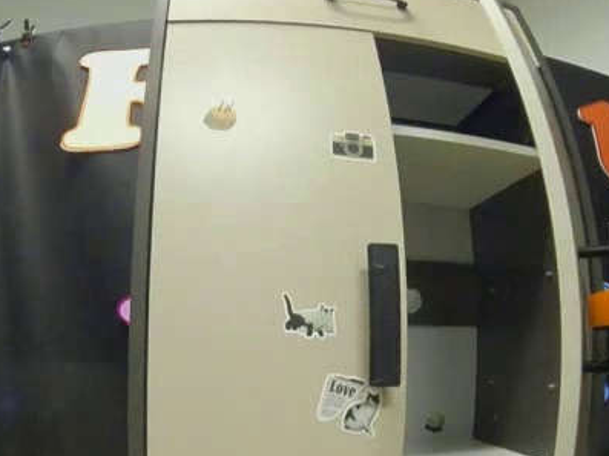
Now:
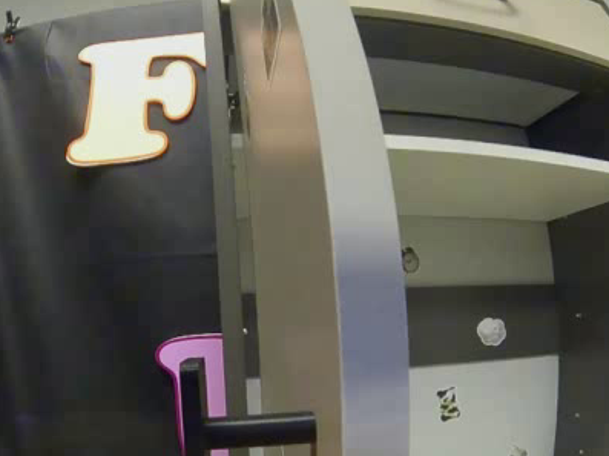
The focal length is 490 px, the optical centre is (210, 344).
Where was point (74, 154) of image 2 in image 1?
[67, 141]
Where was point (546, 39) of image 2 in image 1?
[444, 41]
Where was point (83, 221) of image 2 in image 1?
[68, 197]
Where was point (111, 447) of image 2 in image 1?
[72, 390]
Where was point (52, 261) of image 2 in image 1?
[40, 229]
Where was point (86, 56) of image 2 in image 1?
[86, 61]
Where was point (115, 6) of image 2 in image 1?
[117, 20]
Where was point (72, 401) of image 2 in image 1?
[43, 347]
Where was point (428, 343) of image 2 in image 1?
hidden
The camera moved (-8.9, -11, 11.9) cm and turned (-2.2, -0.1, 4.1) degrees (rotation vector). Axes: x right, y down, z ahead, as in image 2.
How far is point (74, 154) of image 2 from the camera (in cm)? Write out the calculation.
In image 1: (67, 141)
Lens distortion: too large to triangulate
Depth ≈ 73.1 cm
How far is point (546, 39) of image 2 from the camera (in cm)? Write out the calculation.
In image 1: (444, 41)
Lens distortion: too large to triangulate
Depth ≈ 31.3 cm
